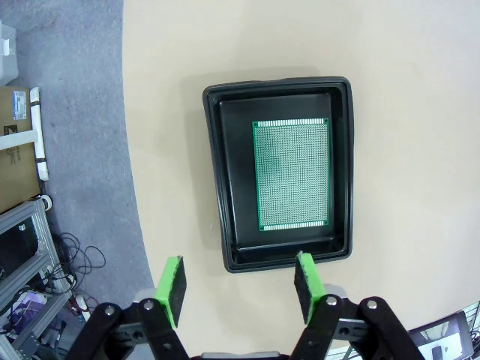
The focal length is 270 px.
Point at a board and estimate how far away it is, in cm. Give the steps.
Position in the image: (292, 175)
Endpoints: (290, 119), (297, 228)
Apparent size = √((297 - 290)² + (228 - 119)²) = 109 px
Actual size ≈ 12.0 cm
Depth = focal length × actual size / apparent size = 270 × 12.0 / 109 = 29.7 cm
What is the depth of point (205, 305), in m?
0.33
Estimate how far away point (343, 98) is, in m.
0.23
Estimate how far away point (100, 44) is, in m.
1.00
